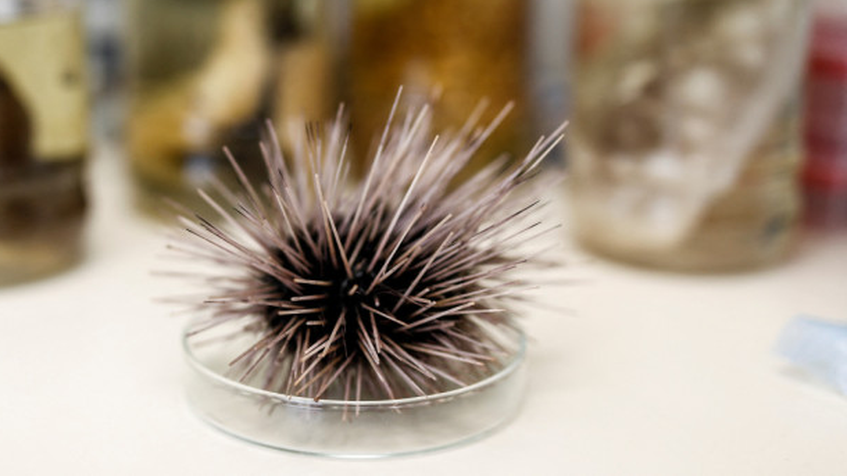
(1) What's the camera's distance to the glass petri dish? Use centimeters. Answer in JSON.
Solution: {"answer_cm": 53.5}
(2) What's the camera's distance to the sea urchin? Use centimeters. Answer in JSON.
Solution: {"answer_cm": 55.1}
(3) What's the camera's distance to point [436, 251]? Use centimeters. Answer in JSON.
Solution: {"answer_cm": 53.9}
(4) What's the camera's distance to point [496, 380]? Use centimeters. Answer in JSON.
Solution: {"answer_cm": 54.3}
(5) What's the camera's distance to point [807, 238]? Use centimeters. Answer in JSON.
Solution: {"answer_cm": 72.9}
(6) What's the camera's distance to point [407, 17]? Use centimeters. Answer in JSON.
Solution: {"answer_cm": 77.2}
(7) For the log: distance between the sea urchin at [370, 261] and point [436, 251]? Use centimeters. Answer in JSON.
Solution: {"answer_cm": 2.5}
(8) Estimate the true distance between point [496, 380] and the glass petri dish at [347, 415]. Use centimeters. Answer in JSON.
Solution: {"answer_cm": 4.9}
